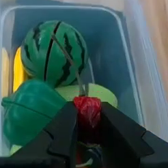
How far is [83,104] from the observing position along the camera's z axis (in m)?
0.102

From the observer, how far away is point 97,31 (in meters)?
0.223

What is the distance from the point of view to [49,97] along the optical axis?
149mm

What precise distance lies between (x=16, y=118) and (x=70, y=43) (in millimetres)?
78

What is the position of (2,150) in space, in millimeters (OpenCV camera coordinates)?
(-54, 44, 144)

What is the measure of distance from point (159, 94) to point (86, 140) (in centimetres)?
8.0

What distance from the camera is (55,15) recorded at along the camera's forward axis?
7.78 inches

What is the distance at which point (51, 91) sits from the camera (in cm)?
15.3

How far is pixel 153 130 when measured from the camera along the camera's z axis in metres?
0.164

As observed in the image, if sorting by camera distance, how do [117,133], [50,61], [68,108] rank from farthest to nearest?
[50,61] > [68,108] > [117,133]

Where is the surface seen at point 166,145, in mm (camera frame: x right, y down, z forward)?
(24, 18, 67)

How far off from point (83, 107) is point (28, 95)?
0.187ft

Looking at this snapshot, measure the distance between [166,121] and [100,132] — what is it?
75 mm

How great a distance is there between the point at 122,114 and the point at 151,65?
87 mm

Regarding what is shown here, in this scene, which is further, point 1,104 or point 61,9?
point 61,9

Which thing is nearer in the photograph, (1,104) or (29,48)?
(1,104)

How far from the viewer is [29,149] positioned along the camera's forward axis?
62 mm

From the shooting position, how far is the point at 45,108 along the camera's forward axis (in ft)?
0.475

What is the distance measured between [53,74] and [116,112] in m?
0.101

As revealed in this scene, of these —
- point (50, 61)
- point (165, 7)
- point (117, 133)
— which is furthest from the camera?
point (165, 7)

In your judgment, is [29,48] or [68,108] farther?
[29,48]

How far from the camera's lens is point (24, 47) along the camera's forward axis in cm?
18.9

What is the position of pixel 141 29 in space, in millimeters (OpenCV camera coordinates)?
(46, -44, 177)
